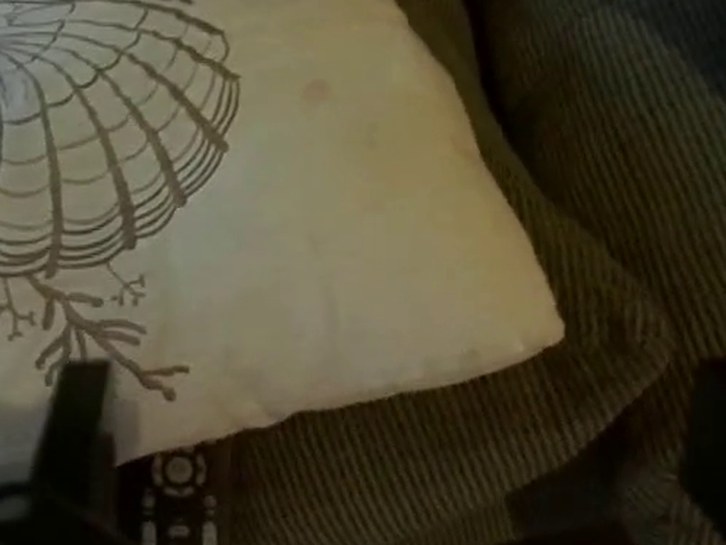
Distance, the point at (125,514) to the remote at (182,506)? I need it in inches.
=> I get 1.1 inches.
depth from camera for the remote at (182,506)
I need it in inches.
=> The depth is 19.9 inches.
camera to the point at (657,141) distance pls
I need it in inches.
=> Roughly 24.2 inches.
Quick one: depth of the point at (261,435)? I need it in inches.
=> It's about 20.5 inches away.
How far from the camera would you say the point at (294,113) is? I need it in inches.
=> It's roughly 18.5 inches from the lens.
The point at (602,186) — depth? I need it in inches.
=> 24.4 inches, roughly.
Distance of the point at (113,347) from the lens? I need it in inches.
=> 17.3 inches from the camera.
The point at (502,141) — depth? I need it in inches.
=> 26.2 inches from the camera.
